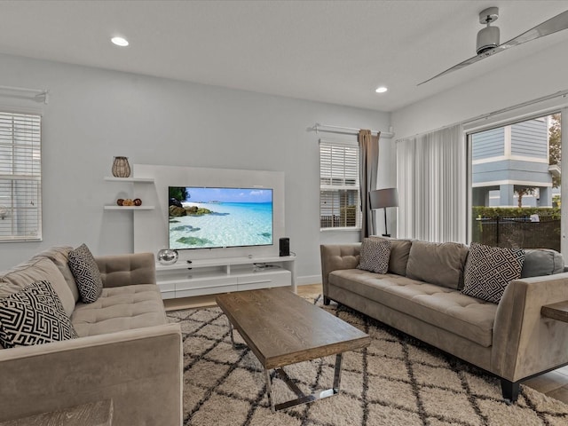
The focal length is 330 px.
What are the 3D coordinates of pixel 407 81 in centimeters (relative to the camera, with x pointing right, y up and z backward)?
(152, 162, -410)

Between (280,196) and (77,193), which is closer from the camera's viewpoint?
(77,193)

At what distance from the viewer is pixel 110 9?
2.62 metres

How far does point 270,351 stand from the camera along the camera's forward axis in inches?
64.0

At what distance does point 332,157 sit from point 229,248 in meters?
2.07

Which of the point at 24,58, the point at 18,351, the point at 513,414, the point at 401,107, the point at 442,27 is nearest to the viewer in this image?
the point at 18,351

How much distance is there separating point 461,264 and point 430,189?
2020 mm

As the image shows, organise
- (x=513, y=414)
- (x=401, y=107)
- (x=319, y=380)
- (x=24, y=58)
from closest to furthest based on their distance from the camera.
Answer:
(x=513, y=414)
(x=319, y=380)
(x=24, y=58)
(x=401, y=107)

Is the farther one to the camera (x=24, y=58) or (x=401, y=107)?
(x=401, y=107)

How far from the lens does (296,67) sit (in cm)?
370

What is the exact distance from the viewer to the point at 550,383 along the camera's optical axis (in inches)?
81.3

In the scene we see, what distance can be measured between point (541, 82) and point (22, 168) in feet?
17.6

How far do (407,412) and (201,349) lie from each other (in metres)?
1.49

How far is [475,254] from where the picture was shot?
2615 millimetres

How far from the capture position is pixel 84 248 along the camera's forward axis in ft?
8.79

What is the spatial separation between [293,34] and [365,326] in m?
2.72

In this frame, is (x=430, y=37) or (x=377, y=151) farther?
(x=377, y=151)

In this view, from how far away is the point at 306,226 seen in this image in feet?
15.7

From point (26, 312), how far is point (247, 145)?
3430 mm

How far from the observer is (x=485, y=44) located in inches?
104

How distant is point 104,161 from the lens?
375 cm

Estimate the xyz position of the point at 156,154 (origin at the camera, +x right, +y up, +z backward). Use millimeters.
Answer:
(-1517, 692, -3975)

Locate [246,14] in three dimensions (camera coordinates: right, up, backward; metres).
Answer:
(-0.30, 1.60, -2.69)
